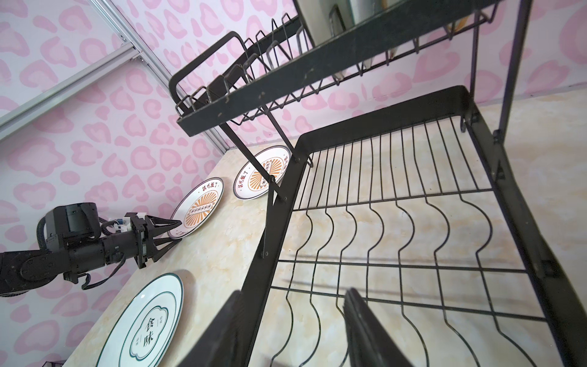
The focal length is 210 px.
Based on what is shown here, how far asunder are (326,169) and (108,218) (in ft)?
2.099

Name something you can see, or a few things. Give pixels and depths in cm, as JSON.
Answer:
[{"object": "dish rack", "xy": [317, 71], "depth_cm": 13.1}]

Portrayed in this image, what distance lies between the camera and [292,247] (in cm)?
35.1

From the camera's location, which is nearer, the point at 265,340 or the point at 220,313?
the point at 220,313

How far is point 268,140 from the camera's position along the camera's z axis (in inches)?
28.13

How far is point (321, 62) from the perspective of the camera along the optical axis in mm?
126

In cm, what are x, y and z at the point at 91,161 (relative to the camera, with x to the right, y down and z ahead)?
(-55.5, -6.1, 56.6)

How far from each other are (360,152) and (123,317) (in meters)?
0.587

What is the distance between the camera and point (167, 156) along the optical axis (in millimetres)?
712

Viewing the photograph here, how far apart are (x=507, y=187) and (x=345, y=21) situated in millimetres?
207

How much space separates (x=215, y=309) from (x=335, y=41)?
0.398 metres

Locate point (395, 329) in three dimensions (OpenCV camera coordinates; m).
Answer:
(0.109, 0.142, 0.214)

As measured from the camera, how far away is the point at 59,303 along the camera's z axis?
20.57 inches

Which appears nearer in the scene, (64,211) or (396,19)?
(396,19)

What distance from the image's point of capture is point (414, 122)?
0.355m

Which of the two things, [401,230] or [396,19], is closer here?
[396,19]

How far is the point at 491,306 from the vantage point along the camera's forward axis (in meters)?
0.187

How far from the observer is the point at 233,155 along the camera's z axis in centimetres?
74.6
